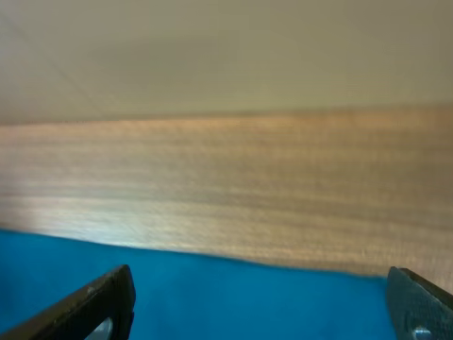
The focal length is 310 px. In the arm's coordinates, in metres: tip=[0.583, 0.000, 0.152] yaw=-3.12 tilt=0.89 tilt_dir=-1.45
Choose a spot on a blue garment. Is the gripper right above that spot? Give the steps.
Blue garment: pixel (209, 297)
Spot straight below the gripper: (292, 305)
Error right in the picture: about -0.068 m
Error up in the picture: about 0.004 m
Picture right, in the arm's axes = (cos(yaw), sin(yaw)) = (cos(-3.12), sin(-3.12)) = (-1.000, -0.022)
Picture up, in the arm's axes = (-sin(yaw), cos(yaw)) = (0.022, -1.000)
Move = error right * picture right + error up * picture up = -0.068 * (-1.000, -0.022) + 0.004 * (0.022, -1.000) = (0.068, -0.003) m
New position = tip + move = (0.583, 0.000) + (0.068, -0.003) = (0.651, -0.003) m
Distance to move = sqrt(0.068^2 + (-0.003)^2) = 0.068 m
Lined up (within 0.02 m)? 0.068 >= 0.02, so no
